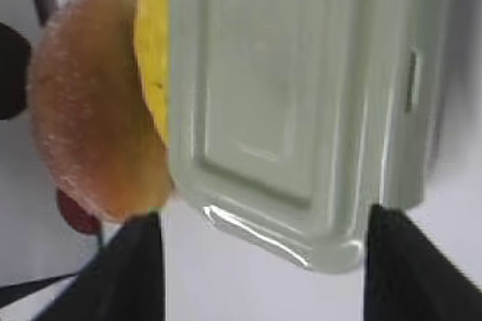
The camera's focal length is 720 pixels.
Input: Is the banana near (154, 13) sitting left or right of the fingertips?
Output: left
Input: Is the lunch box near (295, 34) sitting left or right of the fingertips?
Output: right
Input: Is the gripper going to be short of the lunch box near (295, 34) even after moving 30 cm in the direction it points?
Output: nope
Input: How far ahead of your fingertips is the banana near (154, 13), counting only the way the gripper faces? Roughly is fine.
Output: 20 cm
